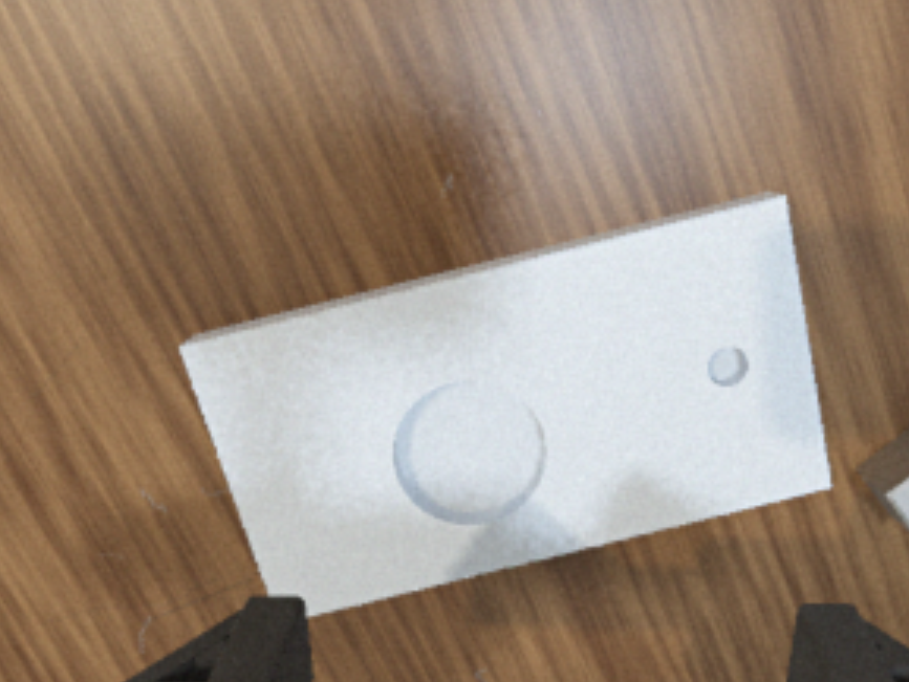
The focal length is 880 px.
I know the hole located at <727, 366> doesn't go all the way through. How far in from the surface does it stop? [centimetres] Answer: 0.5
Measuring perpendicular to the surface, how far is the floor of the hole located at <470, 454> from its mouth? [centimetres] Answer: 0.7
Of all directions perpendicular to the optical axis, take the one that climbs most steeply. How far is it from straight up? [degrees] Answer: 77
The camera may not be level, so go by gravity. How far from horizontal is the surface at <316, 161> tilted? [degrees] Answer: 0
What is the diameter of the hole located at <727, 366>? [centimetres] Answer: 0.9
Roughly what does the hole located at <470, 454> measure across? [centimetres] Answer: 3.2
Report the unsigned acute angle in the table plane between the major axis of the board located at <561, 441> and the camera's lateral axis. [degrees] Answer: 15
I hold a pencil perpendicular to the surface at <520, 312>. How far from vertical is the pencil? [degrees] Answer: 0
